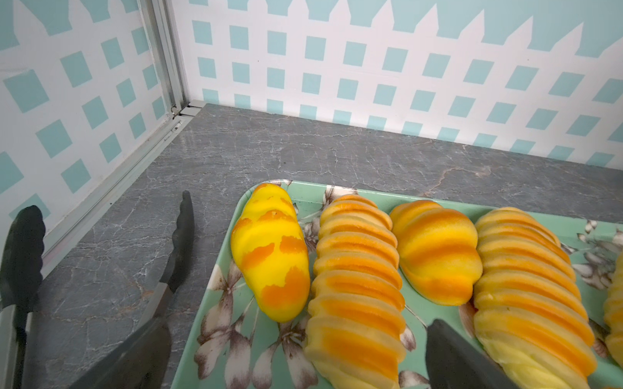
What's the distance from my viewpoint to the surface at (153, 316), in mm? Roughly is fine. Write numbers in words.
One hundred sixty-seven millimetres.
Which is the more distant of the surface at (107, 62) and the surface at (416, 323)?
The surface at (107, 62).
What is the distance between the camera and the surface at (266, 278), in mm? Roughly is fine. Write numbers in words.
One hundred eighty millimetres.
How far into the scene is the surface at (363, 140), counting from the camera, in mm? Roughly is fine. Write numbers in words.
Three hundred ninety millimetres.
